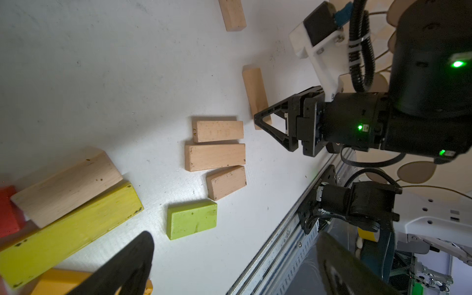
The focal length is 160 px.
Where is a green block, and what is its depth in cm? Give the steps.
Position in the image: (190, 218)
Opposite edges: (167, 224), (216, 215)
Apparent span = √((216 - 167)² + (224 - 215)²) = 50 px
Real span ≈ 6.0 cm
Depth = focal length · real span / apparent span = 160 · 6.0 / 50 = 19.2 cm
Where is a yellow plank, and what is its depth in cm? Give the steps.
Position in the image: (43, 247)
Opposite edges: (59, 219), (78, 250)
Apparent span = √((78 - 59)² + (250 - 219)²) = 36 px
Real span ≈ 2.8 cm
Depth = focal length · real span / apparent span = 160 · 2.8 / 36 = 12.4 cm
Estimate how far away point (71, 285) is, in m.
0.133
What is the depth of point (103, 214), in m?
0.144
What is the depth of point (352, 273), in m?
0.066
